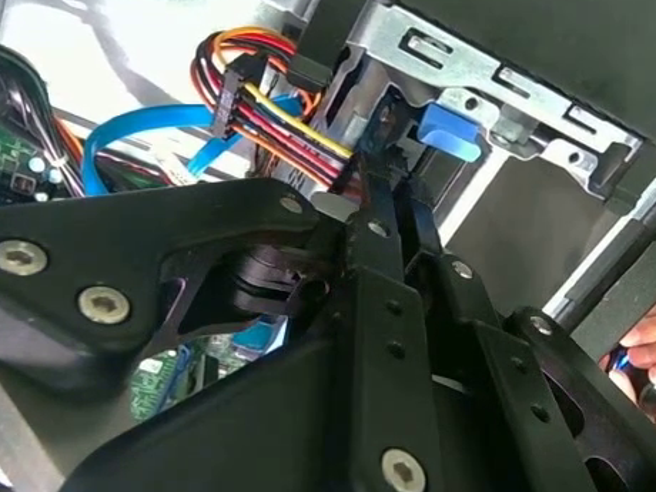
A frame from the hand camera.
> How much is the distance from the point at (16, 354) to the point at (101, 32), in cm? A rough figure will do.
25 centimeters
> What's the distance between the point at (414, 402) and the point at (585, 397), in cm? A rough figure will do.
5 centimeters
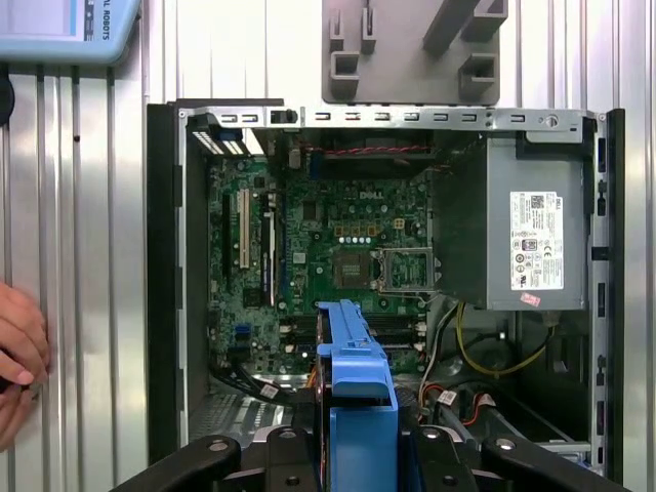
> How much is the distance from the point at (65, 416) to the point at (650, 183), in cm? A rough figure will do.
75 centimeters
> What's the distance between the point at (313, 269) and the point at (645, 291), in cm? A rough figure will do.
40 centimeters
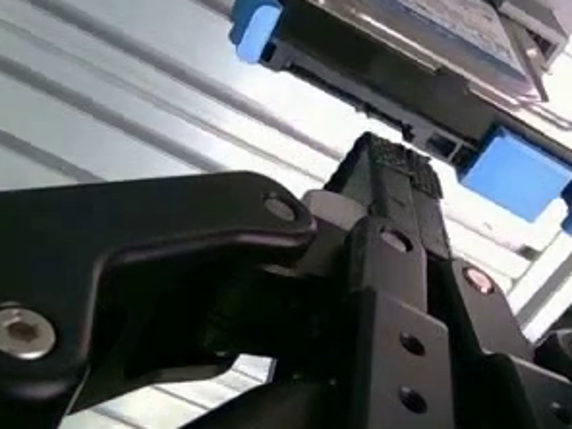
> How much is the distance from the point at (136, 122) to the point at (64, 238), in cm? A rough figure will do.
32 centimeters
> What's the distance between the point at (360, 192) and the point at (561, 285), in cm? A rough figure will do.
31 centimeters
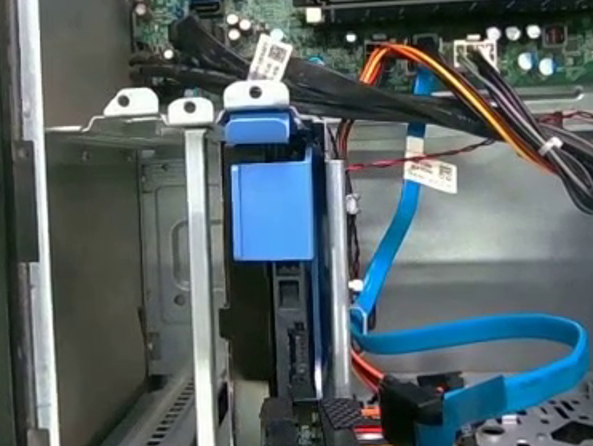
> How much is the distance from the point at (3, 111) to the point at (210, 71), in cm? A rough figure will do.
11 centimeters
> What's the distance between the point at (365, 197) and the point at (253, 336), in cm? A rough figure will do.
16 centimeters
